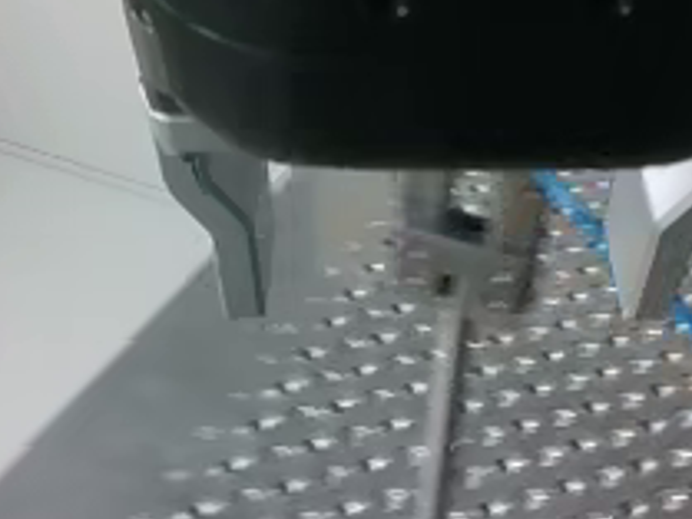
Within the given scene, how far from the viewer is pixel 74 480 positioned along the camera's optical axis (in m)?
0.318

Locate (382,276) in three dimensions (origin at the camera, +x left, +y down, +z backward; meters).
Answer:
(-0.015, 0.007, -0.413)

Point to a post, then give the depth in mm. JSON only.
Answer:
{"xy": [438, 424], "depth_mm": 257}

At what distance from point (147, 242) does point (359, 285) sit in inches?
48.39

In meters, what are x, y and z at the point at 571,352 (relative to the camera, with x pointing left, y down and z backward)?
(-0.085, 0.035, -0.379)

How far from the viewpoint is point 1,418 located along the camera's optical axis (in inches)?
50.97

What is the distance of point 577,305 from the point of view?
15.86 inches

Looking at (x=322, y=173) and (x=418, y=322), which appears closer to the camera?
(x=418, y=322)

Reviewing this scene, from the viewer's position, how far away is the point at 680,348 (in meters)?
0.385

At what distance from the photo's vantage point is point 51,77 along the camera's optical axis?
1.638 metres

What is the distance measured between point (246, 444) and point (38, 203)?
1417 mm

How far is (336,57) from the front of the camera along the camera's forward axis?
0.084 m

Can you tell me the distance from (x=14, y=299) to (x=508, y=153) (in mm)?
1465

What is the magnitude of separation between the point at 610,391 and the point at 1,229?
1.397 m

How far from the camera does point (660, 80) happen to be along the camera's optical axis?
85mm

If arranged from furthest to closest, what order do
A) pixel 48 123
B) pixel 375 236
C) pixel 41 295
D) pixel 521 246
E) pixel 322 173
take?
pixel 48 123
pixel 41 295
pixel 322 173
pixel 375 236
pixel 521 246

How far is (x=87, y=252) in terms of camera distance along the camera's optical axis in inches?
61.58

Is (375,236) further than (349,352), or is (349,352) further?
(375,236)
